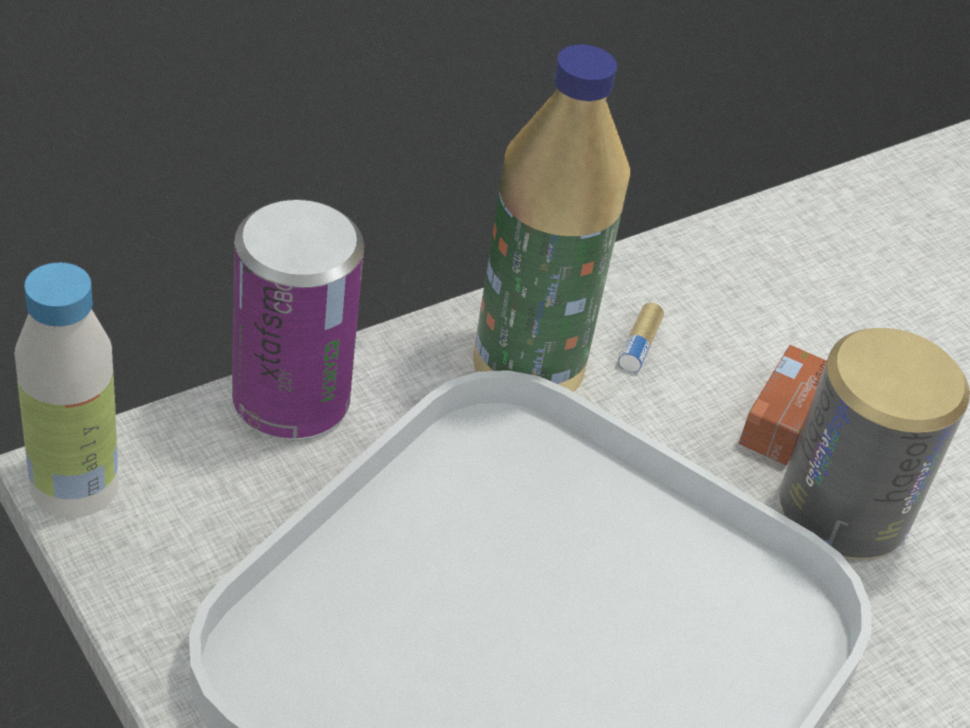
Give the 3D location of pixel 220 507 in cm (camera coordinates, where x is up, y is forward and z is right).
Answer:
(-7.6, 88.0, -13.9)

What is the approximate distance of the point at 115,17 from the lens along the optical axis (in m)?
2.82

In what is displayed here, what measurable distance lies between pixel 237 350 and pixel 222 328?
1.45m

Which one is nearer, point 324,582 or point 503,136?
point 324,582

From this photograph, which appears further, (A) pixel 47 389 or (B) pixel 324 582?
(B) pixel 324 582

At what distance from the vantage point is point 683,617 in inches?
33.89

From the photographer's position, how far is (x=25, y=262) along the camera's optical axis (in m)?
2.37

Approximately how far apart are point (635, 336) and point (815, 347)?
11.8 cm

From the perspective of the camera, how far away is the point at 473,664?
0.82 meters

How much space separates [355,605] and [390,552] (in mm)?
39

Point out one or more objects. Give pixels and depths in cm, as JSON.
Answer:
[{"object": "can", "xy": [873, 440], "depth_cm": 84.0}, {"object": "battery", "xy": [641, 337], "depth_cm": 99.0}]

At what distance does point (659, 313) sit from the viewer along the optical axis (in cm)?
101.0

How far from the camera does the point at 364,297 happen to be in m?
2.40

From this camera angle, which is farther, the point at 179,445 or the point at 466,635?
the point at 179,445

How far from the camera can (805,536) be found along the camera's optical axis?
2.893 ft

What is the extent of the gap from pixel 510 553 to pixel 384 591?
0.237ft

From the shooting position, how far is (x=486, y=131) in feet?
8.91

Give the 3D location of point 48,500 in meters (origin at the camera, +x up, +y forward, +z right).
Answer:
(-0.070, 0.856, -0.223)
